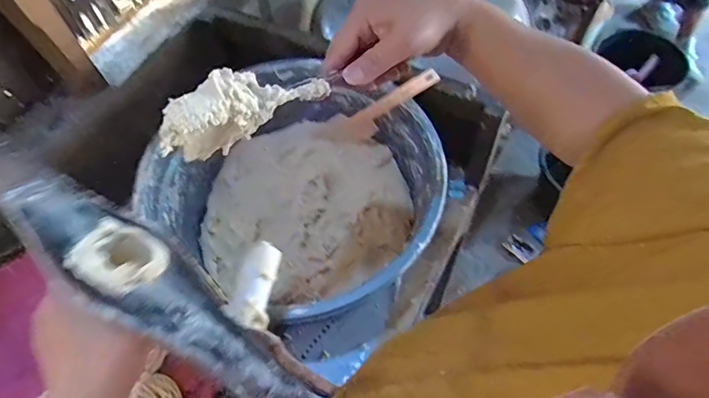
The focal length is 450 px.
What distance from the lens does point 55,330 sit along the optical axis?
0.259 metres

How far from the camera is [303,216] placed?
0.720m

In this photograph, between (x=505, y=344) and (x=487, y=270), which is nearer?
(x=505, y=344)

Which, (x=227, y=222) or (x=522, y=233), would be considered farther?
(x=522, y=233)

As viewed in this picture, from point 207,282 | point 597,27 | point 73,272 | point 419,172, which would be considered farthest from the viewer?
point 597,27

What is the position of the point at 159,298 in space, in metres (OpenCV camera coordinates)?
(-0.109, 0.056, 0.251)

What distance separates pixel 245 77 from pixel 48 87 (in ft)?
2.240

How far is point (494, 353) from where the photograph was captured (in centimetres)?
28.9

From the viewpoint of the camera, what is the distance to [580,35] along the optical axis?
5.795 ft

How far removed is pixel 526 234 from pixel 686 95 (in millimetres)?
957

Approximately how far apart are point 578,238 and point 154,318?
28.1 centimetres

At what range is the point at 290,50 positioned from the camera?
2.542 feet

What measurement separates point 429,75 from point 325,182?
0.233m

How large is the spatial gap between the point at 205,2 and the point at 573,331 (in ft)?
3.094

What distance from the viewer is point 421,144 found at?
2.127 feet

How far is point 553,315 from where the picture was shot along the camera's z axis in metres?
0.285

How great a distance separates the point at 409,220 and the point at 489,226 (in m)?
0.902

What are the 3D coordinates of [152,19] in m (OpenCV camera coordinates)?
(-0.406, -0.361, 0.902)

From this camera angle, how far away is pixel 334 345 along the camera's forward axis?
0.658 meters

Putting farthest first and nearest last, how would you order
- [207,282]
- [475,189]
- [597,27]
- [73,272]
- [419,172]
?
[597,27] > [475,189] > [419,172] > [207,282] > [73,272]

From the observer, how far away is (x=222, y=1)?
0.971 meters

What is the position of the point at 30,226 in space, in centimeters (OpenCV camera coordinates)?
(-18.6, 1.6, 25.8)

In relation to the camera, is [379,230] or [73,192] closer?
[73,192]
